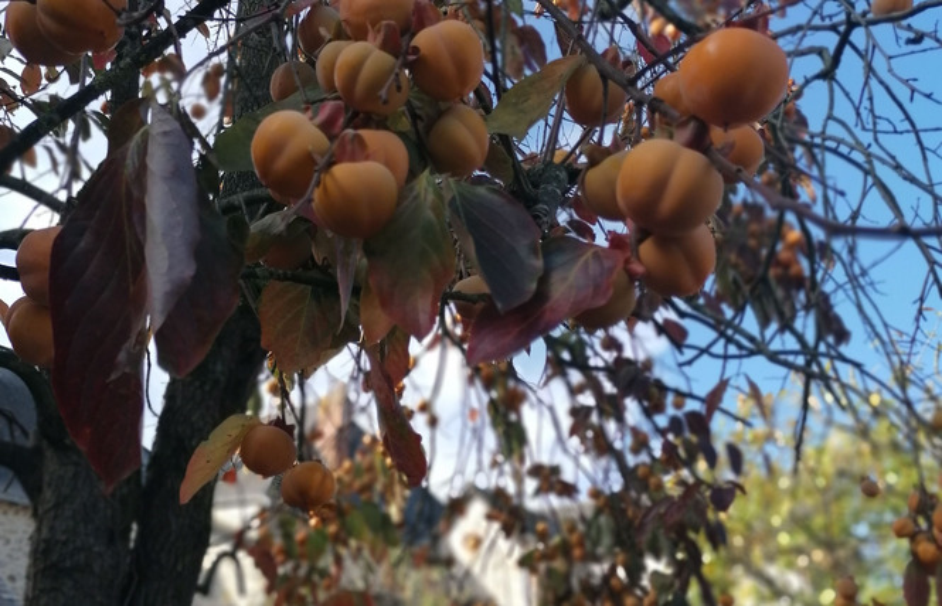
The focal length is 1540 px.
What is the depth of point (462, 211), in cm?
65.0
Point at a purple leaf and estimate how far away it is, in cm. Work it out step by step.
Location: (104, 316)
Opposite edges: (106, 489), (115, 152)
Size in pixels = sqrt((115 - 106)^2 + (489 - 152)^2) = 337 px
Real size: about 13.9 cm
Depth = focal length * real size / size in pixels = 1540 * 13.9 / 337 = 63.5 cm
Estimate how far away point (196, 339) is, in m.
0.635
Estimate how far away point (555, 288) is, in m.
0.634
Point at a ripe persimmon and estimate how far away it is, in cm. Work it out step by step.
Location: (734, 77)
Opposite edges: (680, 91), (786, 61)
Size in pixels = sqrt((786 - 680)^2 + (91 - 61)^2) = 110 px
Real size: about 4.6 cm
Depth = focal length * real size / size in pixels = 1540 * 4.6 / 110 = 64.4 cm
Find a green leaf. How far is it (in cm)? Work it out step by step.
Location: (412, 258)
Opposite edges: (405, 330), (424, 173)
Size in pixels = sqrt((424 - 405)^2 + (330 - 173)^2) = 158 px
Real size: about 6.5 cm
Depth = focal length * real size / size in pixels = 1540 * 6.5 / 158 = 63.4 cm
